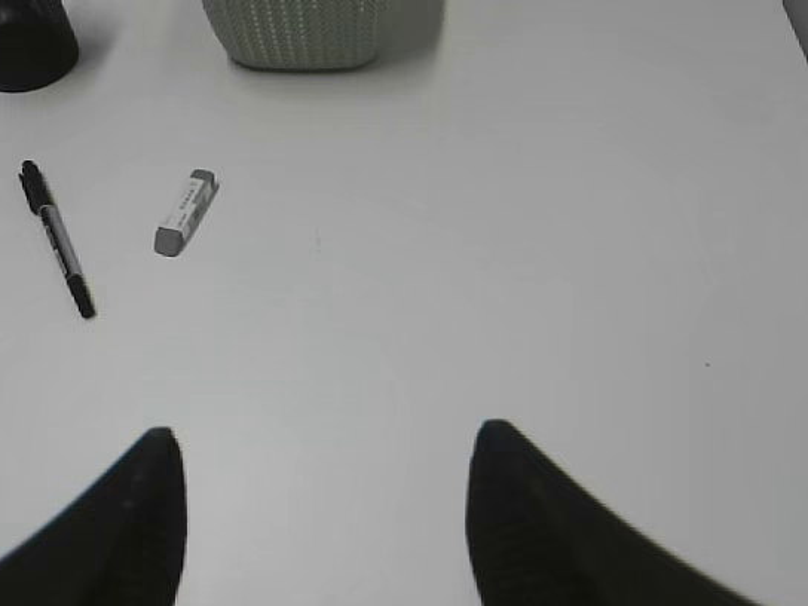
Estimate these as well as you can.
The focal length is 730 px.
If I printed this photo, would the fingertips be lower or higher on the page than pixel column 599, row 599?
In the photo, the fingertips appear higher than pixel column 599, row 599.
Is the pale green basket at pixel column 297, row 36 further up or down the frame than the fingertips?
In the frame, the pale green basket at pixel column 297, row 36 appears further up.
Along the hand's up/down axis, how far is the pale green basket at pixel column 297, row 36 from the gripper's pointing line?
Offset is 4.9 cm up.
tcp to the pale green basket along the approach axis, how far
Around 43.3 cm to go.
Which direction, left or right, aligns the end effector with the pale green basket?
For the pale green basket, it's left.
